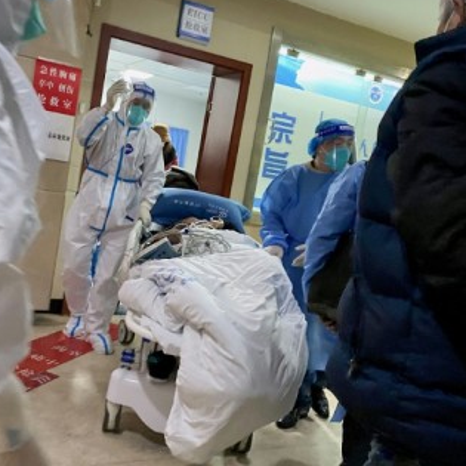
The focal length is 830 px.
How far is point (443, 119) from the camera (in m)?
2.37
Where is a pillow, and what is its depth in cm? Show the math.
Position in the image: (197, 207)
Edges: (154, 203), (249, 213)
Size in pixels = √((249 - 154)² + (213 - 203)²) = 96 px
Physical size ≈ 54.2 cm
Depth = focal length × physical size / size in pixels = 830 × 54.2 / 96 = 468.6 cm
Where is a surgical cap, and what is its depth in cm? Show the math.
Position in the image: (329, 133)
Edges: (308, 145), (348, 123)
Size in pixels = √((348 - 308)² + (145 - 123)²) = 46 px
Physical size ≈ 24.7 cm
Depth = focal length × physical size / size in pixels = 830 × 24.7 / 46 = 445.7 cm
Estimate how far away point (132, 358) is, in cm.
402.8
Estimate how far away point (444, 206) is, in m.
2.35
